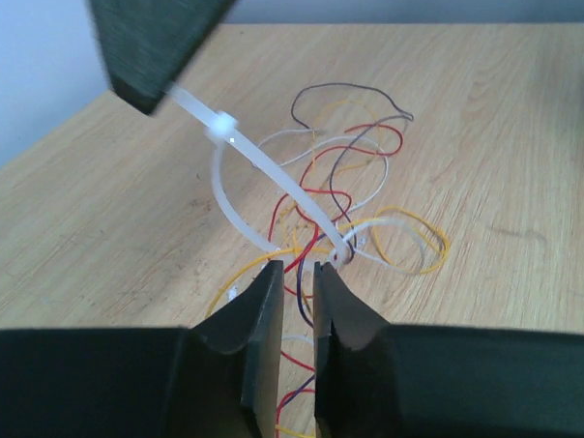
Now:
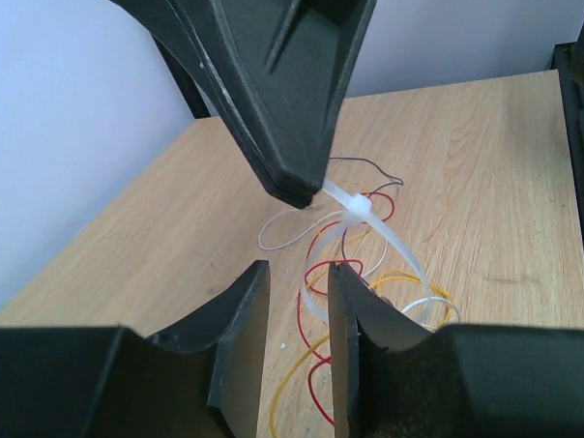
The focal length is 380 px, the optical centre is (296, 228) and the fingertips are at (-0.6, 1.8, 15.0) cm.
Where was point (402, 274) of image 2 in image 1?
[401, 212]
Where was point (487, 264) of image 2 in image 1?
[493, 214]
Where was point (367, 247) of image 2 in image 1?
[368, 179]
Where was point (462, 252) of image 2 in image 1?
[468, 198]
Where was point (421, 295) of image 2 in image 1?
[418, 235]
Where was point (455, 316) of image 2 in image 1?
[451, 262]
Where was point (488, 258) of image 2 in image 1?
[495, 208]
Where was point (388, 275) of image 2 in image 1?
[385, 210]
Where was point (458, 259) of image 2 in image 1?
[463, 205]
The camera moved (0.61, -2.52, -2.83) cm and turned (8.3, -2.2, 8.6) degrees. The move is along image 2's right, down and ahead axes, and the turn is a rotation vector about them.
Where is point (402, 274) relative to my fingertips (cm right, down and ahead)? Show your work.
In image 1: (401, 212)
Lens distortion: small
Without the rotation = (401, 212) rotated by (-8.3, 2.2, -8.6) degrees = (418, 250)
Disparity in y = 250 - 274 = -24 px
Pixels from centre = 250 - 228 = 22 px
Depth = (focal length * move down - pixels from centre * move ahead) / disparity = (380 * (-2.52) - 22 * (-2.83)) / (-24) = (-957.6 - (-62.26)) / (-24) = -895.34 / (-24) = 37.3 cm
Right of the camera = (x - centre x) * depth / focal length = (402 - 296) * 37.3 / 380 = 10.4 cm
Down from the camera = (y - centre y) * depth / focal length = (274 - 228) * 37.3 / 380 = 4.5 cm
From the fingertips = (right, down, depth) - fingertips = (10.4, 4.5, 37.3) - (-0.6, 1.8, 15.0) = (11.0, 2.7, 22.3) cm
Is that point where the fingertips would close? no
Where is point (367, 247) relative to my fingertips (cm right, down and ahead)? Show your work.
In image 1: (368, 179)
Lens distortion: small
Without the rotation = (368, 179) rotated by (-8.3, 2.2, -8.6) degrees = (378, 223)
Disparity in y = 223 - 247 = -24 px
Pixels from centre = 223 - 228 = -5 px
Depth = (focal length * move down - pixels from centre * move ahead) / disparity = (380 * (-2.52) - (-5) * (-2.83)) / (-24) = (-957.6 - 14.15) / (-24) = -971.75 / (-24) = 40.5 cm
Right of the camera = (x - centre x) * depth / focal length = (367 - 296) * 40.5 / 380 = 7.6 cm
Down from the camera = (y - centre y) * depth / focal length = (247 - 228) * 40.5 / 380 = 2.0 cm
From the fingertips = (right, down, depth) - fingertips = (7.6, 2.0, 40.5) - (-0.6, 1.8, 15.0) = (8.2, 0.2, 25.5) cm
Is that point where the fingertips would close? no
